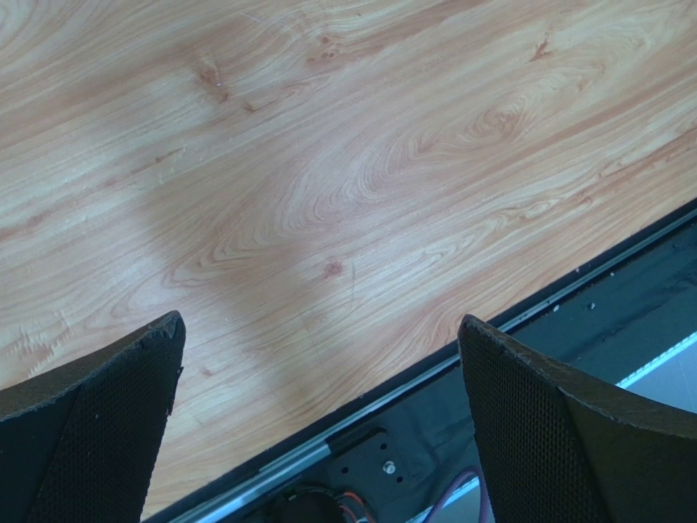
If you stretched a string from the black rail at pixel (615,284) straight to the point at (455,290), how long would it be? Roughly is fine. ~18 cm
What is the distance between the point at (200,232) and the point at (154,365), measured point to point? Roughly is fine. ~25 cm
Can you tell if the black rail at pixel (615,284) is more than 80 cm away from the camera? no
Guess how far the point at (200,232) is from the lens. Roughly is fine. ~35 cm
Camera-to-point at (356,477) range? Roughly is fine. ~42 cm
Which sits in front relative to the camera, the point at (253,83) or the point at (154,365)? the point at (154,365)
What's the depth of the point at (455,290) in this frame? Roughly is fine. ~43 cm
